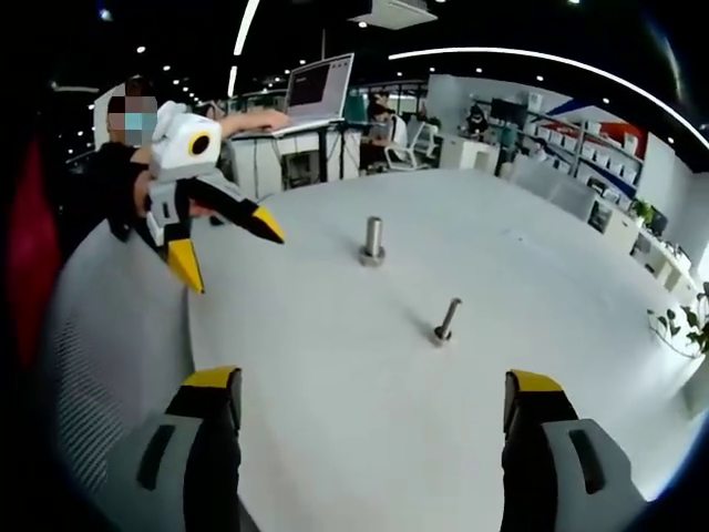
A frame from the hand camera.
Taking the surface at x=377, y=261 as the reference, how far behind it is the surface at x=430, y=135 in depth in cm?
252
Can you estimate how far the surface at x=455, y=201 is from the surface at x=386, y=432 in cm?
57
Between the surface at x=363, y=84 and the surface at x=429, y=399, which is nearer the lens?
surface at x=429, y=399
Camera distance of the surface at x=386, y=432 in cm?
15
